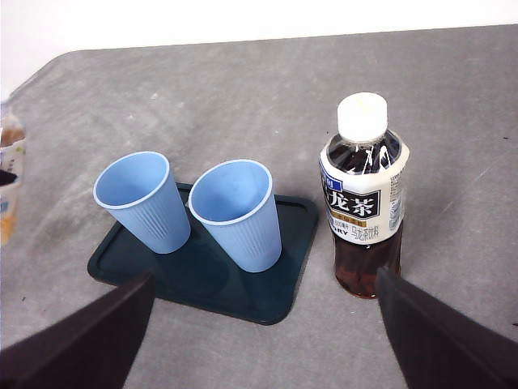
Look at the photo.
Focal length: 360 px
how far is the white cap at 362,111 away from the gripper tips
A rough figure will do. I estimate 15 cm.
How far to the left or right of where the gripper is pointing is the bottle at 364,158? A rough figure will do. Roughly 6 cm to the right.
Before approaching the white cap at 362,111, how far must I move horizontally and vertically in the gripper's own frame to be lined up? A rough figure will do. Go 6 cm to the right and 4 cm up.
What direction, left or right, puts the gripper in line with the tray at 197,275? Left, judging by the image.
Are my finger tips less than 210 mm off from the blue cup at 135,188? No.
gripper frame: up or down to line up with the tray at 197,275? To aim directly at the tray at 197,275, the end effector must shift, in its own frame, down.
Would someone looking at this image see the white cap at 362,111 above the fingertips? Yes.
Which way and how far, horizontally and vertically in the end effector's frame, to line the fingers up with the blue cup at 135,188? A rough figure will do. Aligning the claw with the blue cup at 135,188 in the gripper's frame takes 15 cm to the left and 8 cm down.
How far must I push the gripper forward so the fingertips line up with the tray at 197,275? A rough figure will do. Roughly 25 cm ahead of the tips.
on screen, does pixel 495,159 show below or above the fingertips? Pixel 495,159 appears above the fingertips in the camera image.
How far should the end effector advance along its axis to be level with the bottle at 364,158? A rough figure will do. Around 13 cm forward.
